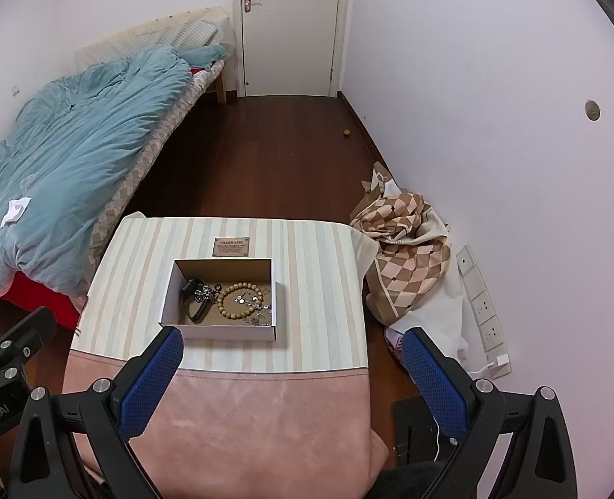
1. Let me know whether the box seen at x=174, y=281 is farther from the camera than 8 inches. Answer yes or no.
Yes
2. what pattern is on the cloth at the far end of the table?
it has pale stripes.
3. Which one is closer to the lens, the spot at x=349, y=209 or the spot at x=429, y=125, in this image?
The spot at x=429, y=125
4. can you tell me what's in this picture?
it's a bedroom seen from above a cloth-covered table holding an open box of bracelets and other trinkets, with a bed on the left, a door at the back and a bundle of fabric by the wall.
5. Checking: how far is the table seen at x=319, y=262 from my camera right now?
20.6 inches
6. Q: distance between the table seen at x=319, y=262 and the spot at x=267, y=295?
5.0 inches
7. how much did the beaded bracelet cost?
i can't tell its price from the photo.
